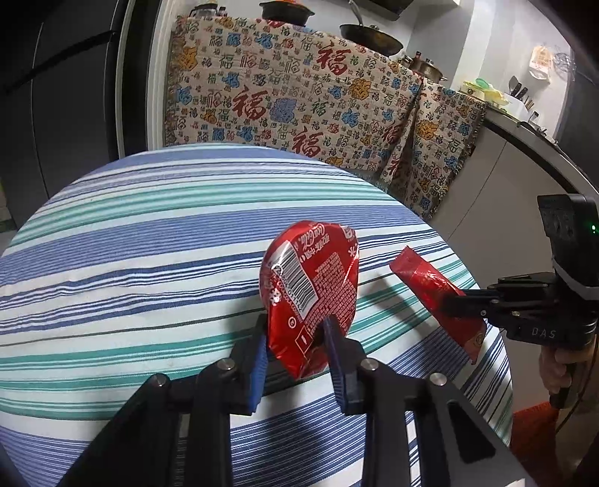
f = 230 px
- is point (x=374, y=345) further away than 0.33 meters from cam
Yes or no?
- No.
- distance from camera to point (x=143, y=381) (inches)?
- The z-distance from the camera to point (x=143, y=381) is 4.1 inches.
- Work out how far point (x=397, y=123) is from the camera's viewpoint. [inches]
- From the viewpoint of this photo, point (x=397, y=123) is 31.2 inches away.
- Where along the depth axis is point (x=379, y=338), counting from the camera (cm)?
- Measured from the camera, point (x=379, y=338) is 16.9 centimeters away.
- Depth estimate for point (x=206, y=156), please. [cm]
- Point (x=206, y=156) is at a depth of 32.4 centimeters.
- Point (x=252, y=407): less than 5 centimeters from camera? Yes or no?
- No.
